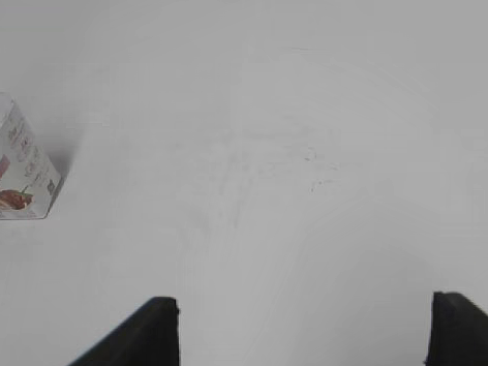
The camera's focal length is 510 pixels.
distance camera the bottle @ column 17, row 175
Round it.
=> Looks like 41 cm.
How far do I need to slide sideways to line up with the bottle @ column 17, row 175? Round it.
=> It comes to 23 cm left.
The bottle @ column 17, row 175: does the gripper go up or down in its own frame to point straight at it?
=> The gripper should go down.
